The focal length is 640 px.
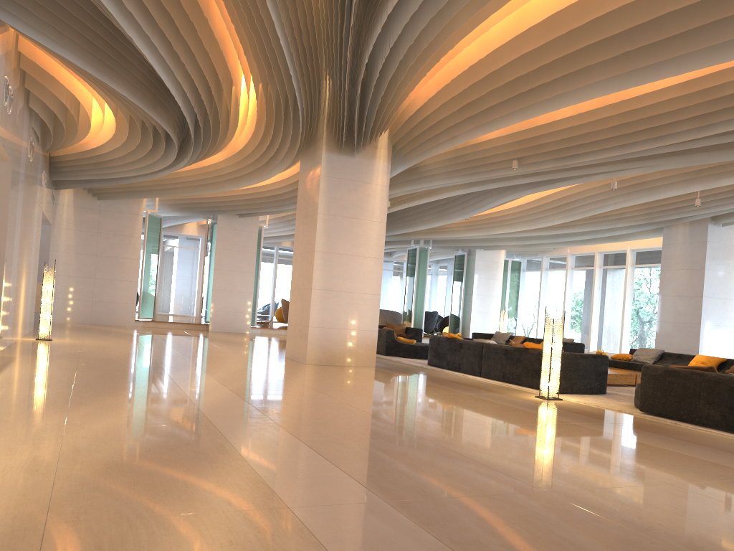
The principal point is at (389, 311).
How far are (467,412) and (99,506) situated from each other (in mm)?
4202

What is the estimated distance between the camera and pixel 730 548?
2.88m

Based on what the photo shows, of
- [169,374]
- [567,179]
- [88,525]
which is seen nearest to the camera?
[88,525]

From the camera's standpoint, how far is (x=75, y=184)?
16012 mm

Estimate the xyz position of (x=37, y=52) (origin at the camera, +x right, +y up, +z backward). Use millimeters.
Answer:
(-4709, 3475, -8519)

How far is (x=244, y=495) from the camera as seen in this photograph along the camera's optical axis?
311cm

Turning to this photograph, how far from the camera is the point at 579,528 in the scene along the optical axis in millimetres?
2998

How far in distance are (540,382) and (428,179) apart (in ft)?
18.3

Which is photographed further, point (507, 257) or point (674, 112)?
point (507, 257)

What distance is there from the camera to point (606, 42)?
6415 millimetres

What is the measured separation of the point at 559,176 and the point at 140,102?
6758 millimetres

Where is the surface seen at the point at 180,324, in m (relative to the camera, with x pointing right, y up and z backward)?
(-6.26, -0.37, -19.07)

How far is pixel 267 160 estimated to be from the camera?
1207 centimetres

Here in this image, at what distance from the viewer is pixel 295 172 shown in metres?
14.3

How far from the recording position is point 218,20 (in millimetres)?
7294

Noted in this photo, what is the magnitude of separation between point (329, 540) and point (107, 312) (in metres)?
17.5

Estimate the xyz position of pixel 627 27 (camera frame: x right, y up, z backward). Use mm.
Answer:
(2217, 2642, -5907)

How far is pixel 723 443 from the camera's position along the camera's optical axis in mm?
5756

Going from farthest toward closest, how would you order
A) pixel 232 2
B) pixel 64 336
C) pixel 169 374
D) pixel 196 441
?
pixel 64 336
pixel 169 374
pixel 232 2
pixel 196 441

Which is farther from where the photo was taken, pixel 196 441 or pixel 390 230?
pixel 390 230

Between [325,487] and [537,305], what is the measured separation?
2138cm

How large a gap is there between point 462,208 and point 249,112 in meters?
6.20

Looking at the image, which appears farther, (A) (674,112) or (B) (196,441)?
(A) (674,112)
